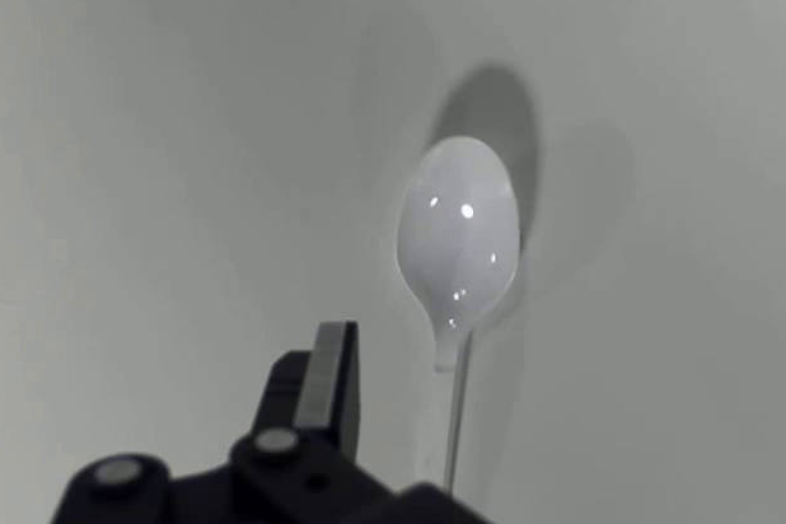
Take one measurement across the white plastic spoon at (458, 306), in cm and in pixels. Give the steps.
Actual size ≈ 9.3 cm
Endpoints: (458, 136), (458, 441)
Size in the image = 441 − 136 = 305 px
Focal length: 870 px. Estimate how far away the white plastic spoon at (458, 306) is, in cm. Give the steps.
Depth = focal length × actual size ÷ size in the image = 870 × 9.3 ÷ 305 = 26.5 cm
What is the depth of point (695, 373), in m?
0.258
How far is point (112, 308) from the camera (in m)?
0.275
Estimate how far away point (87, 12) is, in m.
0.266
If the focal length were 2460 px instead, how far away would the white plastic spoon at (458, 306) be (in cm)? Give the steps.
Depth = focal length × actual size ÷ size in the image = 2460 × 9.3 ÷ 305 = 75.0 cm
